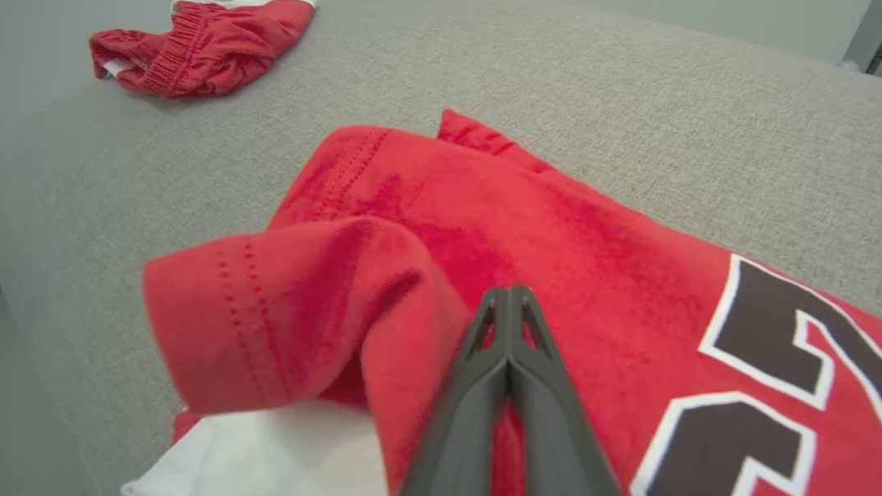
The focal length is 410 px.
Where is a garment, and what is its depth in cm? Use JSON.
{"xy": [227, 38], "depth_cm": 27.8}
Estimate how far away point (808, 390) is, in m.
0.096
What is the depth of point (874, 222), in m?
0.169
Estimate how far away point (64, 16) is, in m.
0.584
